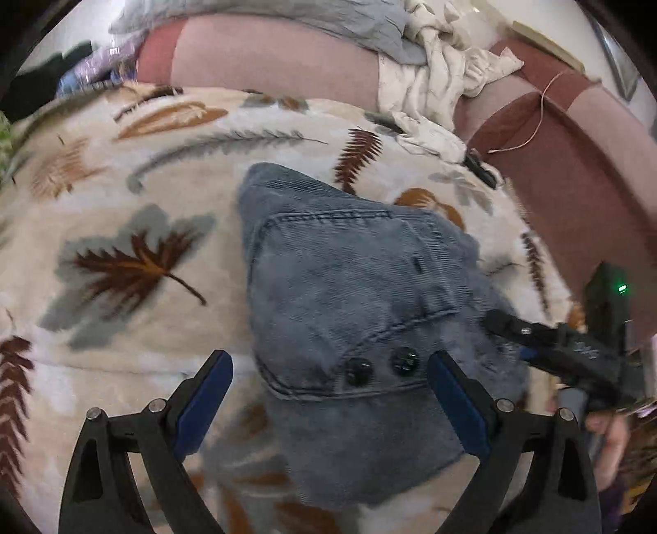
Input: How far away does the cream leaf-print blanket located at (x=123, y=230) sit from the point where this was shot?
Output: Roughly 6.2 inches.
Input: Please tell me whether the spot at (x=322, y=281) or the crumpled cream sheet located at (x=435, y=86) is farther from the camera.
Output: It's the crumpled cream sheet located at (x=435, y=86).
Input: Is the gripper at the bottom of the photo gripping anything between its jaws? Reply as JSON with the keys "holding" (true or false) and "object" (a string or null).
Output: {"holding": false, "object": null}
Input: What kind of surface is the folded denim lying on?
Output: A cream leaf-patterned fabric
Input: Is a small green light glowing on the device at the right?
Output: Yes, it's glowing green.
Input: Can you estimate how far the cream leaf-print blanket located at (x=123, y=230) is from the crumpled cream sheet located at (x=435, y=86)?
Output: About 23.8 inches apart.
